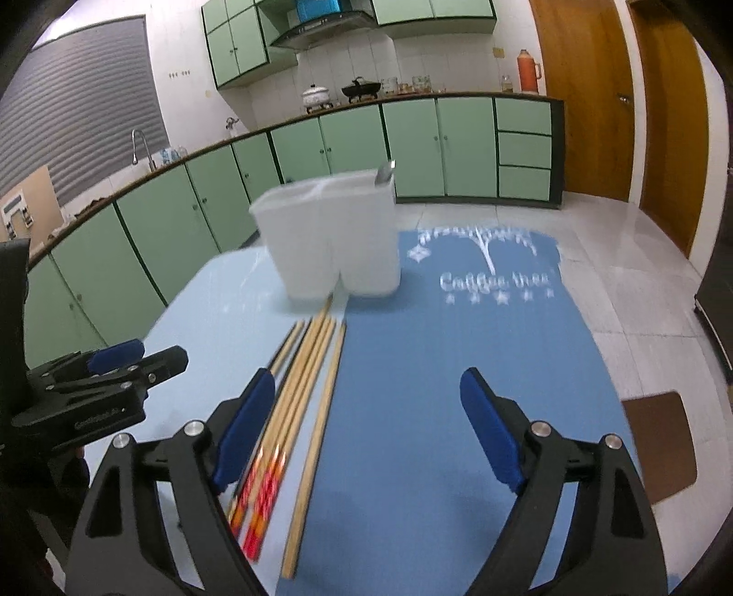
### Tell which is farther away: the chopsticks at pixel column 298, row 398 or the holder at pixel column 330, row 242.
the holder

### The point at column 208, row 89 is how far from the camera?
5.5 feet

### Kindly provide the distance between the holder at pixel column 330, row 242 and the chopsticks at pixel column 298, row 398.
0.5 feet

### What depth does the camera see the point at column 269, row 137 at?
6.2 feet

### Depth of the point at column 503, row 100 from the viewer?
4.1 feet

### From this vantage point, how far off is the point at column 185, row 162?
4.0 feet

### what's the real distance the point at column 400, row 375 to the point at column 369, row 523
0.4 feet

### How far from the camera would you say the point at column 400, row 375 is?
0.7 feet

